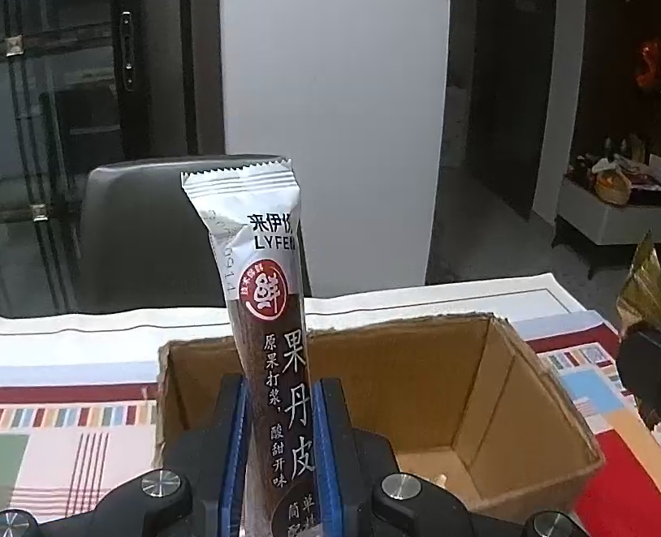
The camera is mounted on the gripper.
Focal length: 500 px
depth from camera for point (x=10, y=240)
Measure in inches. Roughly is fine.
About 53 in
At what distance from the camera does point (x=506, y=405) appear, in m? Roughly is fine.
About 0.33 m
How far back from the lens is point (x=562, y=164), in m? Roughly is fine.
About 2.39 m
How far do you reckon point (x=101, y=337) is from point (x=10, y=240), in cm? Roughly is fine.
About 110 cm
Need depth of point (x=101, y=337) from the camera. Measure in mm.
About 544 mm
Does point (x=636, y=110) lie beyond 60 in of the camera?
Yes
